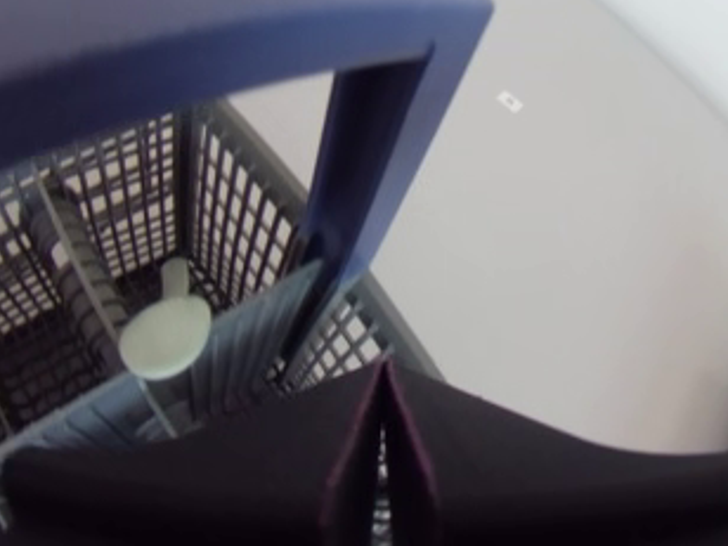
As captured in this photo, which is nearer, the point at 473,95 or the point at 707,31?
the point at 473,95

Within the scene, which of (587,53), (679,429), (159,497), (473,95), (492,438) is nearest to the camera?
(159,497)

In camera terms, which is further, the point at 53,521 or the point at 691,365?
the point at 691,365

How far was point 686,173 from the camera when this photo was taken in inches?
16.05

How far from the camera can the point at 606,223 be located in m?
0.35

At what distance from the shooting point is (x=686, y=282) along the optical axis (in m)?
0.35

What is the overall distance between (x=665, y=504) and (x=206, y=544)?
39mm

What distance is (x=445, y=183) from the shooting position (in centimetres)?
31.8

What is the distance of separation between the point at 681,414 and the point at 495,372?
0.468ft

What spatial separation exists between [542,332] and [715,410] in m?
0.15

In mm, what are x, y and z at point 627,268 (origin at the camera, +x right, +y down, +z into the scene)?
(178, -1, 334)

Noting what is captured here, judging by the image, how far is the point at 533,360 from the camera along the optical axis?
0.28 metres

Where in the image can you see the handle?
(83, 50)

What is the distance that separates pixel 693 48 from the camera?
0.47 metres

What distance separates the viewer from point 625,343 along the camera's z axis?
306 millimetres

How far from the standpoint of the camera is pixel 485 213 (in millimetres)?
317

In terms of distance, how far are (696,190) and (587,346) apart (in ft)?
0.73

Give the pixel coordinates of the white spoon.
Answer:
[164, 336]

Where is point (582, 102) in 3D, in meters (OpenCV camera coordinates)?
(0.179, -0.138, 0.400)
